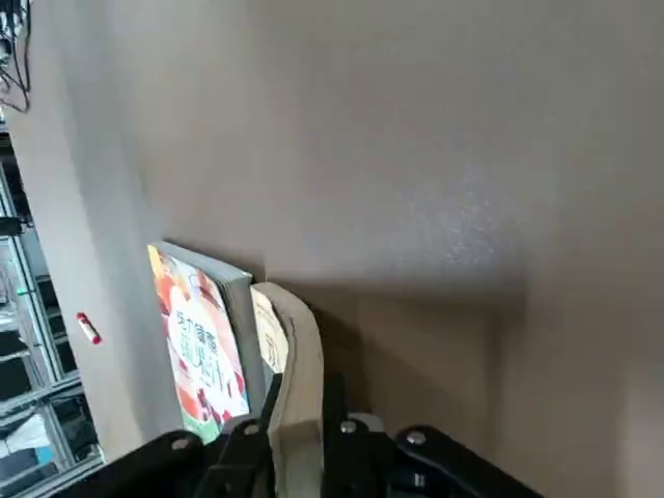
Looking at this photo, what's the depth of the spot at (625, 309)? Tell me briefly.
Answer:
The depth at the spot at (625, 309) is 11.4 centimetres.
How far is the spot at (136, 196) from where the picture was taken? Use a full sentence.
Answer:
From the look of it, the spot at (136, 196) is 41.5 centimetres from the camera.
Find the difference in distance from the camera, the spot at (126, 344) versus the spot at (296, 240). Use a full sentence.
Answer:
Taking the spot at (296, 240) as the reference, the spot at (126, 344) is farther away by 41.4 centimetres.
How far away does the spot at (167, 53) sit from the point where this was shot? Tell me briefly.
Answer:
The spot at (167, 53) is at a depth of 28.5 centimetres.
